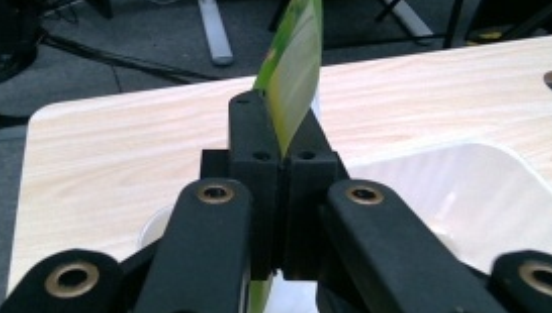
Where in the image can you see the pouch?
[296,37]

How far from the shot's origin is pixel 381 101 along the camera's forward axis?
0.447m

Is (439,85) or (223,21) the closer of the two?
(439,85)

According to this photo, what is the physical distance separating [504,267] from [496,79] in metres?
0.478

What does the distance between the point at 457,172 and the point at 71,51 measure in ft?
4.640

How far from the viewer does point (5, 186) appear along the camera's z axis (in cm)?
105.4

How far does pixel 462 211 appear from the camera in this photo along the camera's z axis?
0.326m

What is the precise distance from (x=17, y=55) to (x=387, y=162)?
1391 mm

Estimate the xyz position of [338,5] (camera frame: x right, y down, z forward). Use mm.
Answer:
(240, -590, 1695)

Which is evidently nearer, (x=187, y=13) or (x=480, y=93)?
(x=480, y=93)

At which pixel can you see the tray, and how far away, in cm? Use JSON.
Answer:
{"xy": [474, 196], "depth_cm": 31.3}

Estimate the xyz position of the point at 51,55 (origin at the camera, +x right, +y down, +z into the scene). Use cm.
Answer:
(-76.3, -34.3, 139.8)

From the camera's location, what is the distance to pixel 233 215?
71mm

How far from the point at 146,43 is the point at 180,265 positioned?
1.555 metres

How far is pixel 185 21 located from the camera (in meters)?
1.608

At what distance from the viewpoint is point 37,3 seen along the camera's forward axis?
145.9cm

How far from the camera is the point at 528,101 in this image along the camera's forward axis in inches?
18.30

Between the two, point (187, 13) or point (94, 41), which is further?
point (187, 13)

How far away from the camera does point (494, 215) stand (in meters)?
0.306
